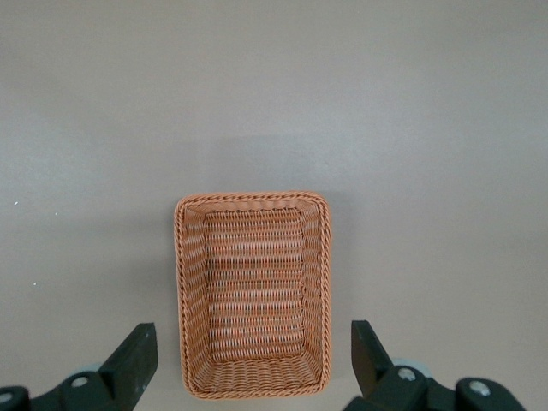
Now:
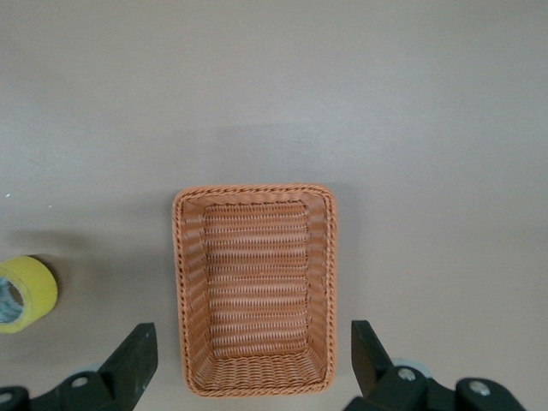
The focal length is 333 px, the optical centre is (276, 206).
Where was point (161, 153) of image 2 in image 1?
[163, 163]
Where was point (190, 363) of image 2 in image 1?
[189, 365]
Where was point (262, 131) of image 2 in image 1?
[259, 142]
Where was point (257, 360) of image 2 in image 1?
[254, 364]
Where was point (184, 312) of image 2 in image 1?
[184, 315]
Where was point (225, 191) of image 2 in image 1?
[224, 198]
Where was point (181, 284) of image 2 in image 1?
[182, 288]
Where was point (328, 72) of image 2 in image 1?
[321, 86]
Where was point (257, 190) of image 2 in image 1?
[254, 197]
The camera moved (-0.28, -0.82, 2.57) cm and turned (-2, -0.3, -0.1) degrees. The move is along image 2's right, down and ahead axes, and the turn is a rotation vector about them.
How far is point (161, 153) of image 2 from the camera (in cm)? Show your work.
Match in image 1: (163, 163)
Lens distortion: small
Corrected for the turn = (163, 163) rotated by (2, 0.3, 0.1) degrees = (164, 151)
Shift in x = 164 - 161 = 3 px, too small to triangulate
Depth ~ 53.7 cm
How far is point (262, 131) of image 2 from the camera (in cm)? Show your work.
Match in image 1: (259, 142)
Lens distortion: small
Corrected for the turn = (259, 142) rotated by (2, 0.3, 0.1) degrees = (261, 130)
Shift in x = 261 - 262 = -1 px, too small to triangulate
Depth ~ 53.4 cm
